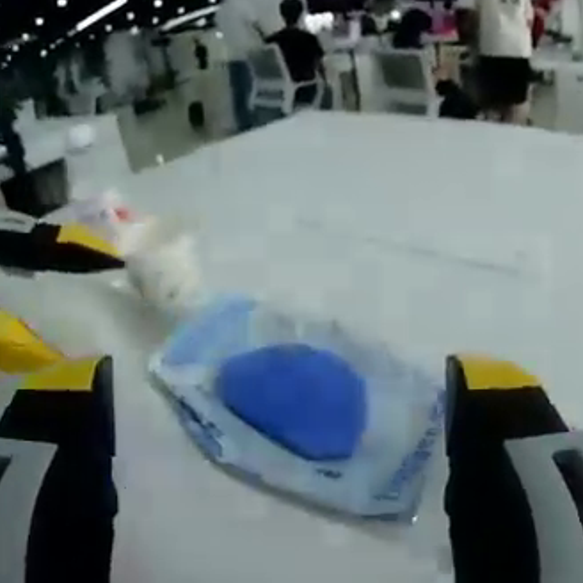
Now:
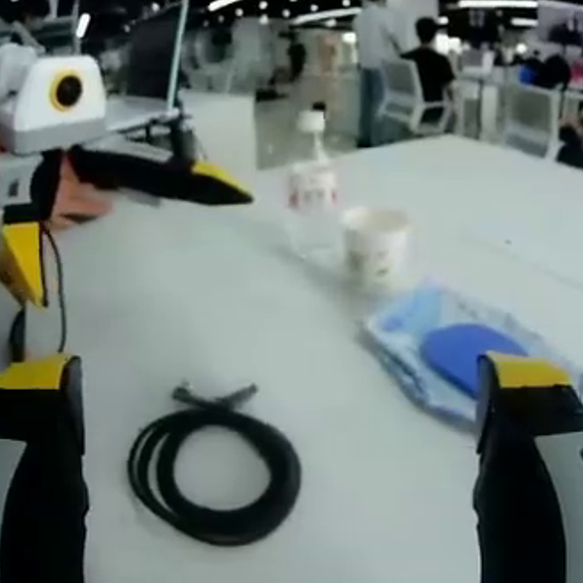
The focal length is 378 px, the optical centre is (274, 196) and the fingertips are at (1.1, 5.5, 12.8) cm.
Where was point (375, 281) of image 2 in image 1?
[169, 306]
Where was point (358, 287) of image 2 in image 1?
[155, 314]
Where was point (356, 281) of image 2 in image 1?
[152, 308]
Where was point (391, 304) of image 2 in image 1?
[180, 333]
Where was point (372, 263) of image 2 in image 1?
[154, 288]
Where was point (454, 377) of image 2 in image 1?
[250, 419]
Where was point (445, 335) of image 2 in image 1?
[245, 363]
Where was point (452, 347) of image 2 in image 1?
[253, 379]
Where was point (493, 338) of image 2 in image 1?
[309, 358]
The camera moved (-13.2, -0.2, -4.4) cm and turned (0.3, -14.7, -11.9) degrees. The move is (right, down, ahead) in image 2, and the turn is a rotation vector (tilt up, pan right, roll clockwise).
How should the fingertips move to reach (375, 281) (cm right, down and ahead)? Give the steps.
Same point in image 1: (169, 306)
Lens distortion: too large to triangulate
Depth by eye: about 36.9 cm
Right of the camera: about 10.3 cm
Down from the camera: about 8.7 cm
From the fingertips = (right, down, depth) - fingertips = (10.3, 8.7, 36.9) - (1.1, 5.5, 12.8) = (9.2, 3.2, 24.1) cm
If I closed now, would that point be between the fingertips? no
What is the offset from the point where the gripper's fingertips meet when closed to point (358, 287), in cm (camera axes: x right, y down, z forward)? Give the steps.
Same point in image 1: (155, 314)
Lens distortion: too large to triangulate
Depth by eye: about 38.3 cm
Right of the camera: about 8.8 cm
Down from the camera: about 9.5 cm
From the fingertips = (right, down, depth) - fingertips = (8.8, 9.5, 38.3) - (1.1, 5.5, 12.8) = (7.7, 4.0, 25.5) cm
If I closed now, would that point be between the fingertips? no
